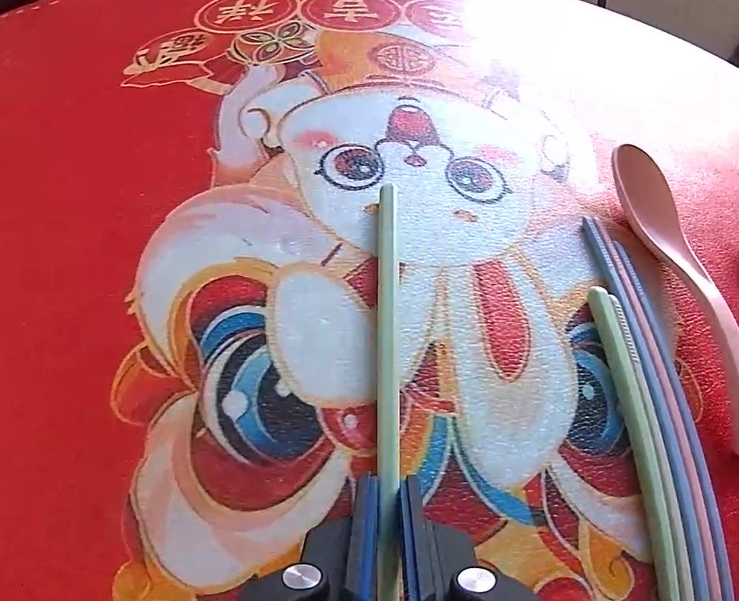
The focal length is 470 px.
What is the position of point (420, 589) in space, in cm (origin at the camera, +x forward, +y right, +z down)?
(7.1, 0.9, 5.0)

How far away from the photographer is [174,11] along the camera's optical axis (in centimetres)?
28.5

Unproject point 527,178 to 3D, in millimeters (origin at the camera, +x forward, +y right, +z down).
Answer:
(203, 71, -57)

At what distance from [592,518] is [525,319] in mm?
73

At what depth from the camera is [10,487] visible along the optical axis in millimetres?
112

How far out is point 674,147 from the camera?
0.246 m

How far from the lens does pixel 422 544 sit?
0.084 m

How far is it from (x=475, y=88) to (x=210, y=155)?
0.482ft

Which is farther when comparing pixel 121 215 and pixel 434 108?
pixel 434 108

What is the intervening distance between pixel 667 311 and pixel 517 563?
4.91 inches

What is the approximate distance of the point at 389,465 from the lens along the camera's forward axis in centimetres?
12.7

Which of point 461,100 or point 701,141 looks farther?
point 701,141

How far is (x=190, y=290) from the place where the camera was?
15.6 cm

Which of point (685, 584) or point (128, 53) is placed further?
point (128, 53)

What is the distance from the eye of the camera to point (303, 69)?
23.7 centimetres

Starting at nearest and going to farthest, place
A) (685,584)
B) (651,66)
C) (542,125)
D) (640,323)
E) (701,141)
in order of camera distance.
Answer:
1. (685,584)
2. (640,323)
3. (542,125)
4. (701,141)
5. (651,66)

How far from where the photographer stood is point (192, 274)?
0.524 feet

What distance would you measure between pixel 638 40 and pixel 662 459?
41.0 centimetres

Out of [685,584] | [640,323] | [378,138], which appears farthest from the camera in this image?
[378,138]

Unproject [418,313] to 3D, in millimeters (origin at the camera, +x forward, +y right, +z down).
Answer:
(158, 16, 4)

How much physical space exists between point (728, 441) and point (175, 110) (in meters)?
0.292

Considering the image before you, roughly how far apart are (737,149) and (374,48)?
0.919ft

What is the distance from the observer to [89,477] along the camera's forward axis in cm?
11.8
